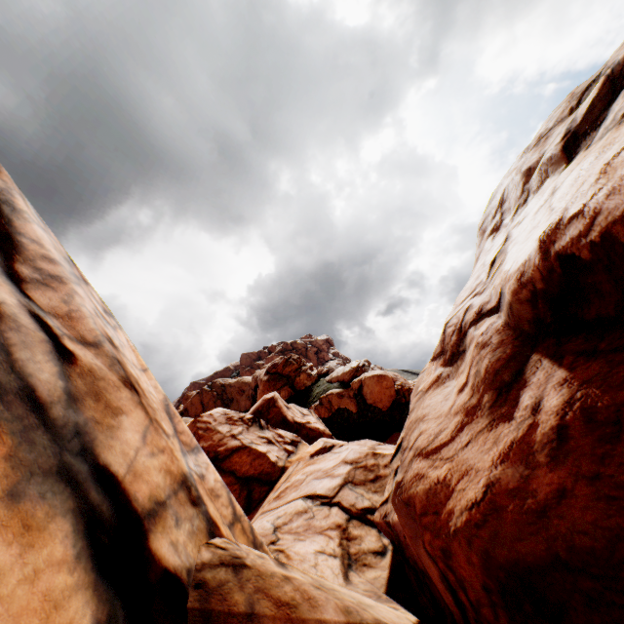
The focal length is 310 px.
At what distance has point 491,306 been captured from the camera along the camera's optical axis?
748cm

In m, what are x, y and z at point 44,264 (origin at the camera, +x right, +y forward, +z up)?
(-4.84, 5.64, 0.85)

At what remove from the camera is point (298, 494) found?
11.9 metres

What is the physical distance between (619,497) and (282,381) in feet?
196

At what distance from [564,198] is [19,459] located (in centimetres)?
914

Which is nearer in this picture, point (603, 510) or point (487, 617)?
point (603, 510)

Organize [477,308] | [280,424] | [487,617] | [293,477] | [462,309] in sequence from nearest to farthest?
1. [487,617]
2. [477,308]
3. [462,309]
4. [293,477]
5. [280,424]

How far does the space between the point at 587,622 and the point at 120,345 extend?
8493 millimetres

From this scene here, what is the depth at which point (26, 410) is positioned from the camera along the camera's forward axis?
3.57 m

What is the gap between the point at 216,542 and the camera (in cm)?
553

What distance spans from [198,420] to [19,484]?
59.1 ft

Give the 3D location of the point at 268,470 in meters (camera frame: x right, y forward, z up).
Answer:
(-2.33, 16.75, -8.51)

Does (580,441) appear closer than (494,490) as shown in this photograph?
Yes

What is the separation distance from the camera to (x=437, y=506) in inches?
215

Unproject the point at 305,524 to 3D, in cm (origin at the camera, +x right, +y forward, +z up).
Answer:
(-19, 958, -651)

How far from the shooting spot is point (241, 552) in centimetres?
541

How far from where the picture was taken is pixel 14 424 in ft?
11.0

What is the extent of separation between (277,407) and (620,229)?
879 inches

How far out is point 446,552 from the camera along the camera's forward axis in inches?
195

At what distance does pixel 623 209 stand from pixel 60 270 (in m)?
9.01

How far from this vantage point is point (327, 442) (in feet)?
58.6

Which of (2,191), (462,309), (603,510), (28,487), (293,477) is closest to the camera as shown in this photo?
(28,487)

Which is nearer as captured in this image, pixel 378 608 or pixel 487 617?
pixel 487 617
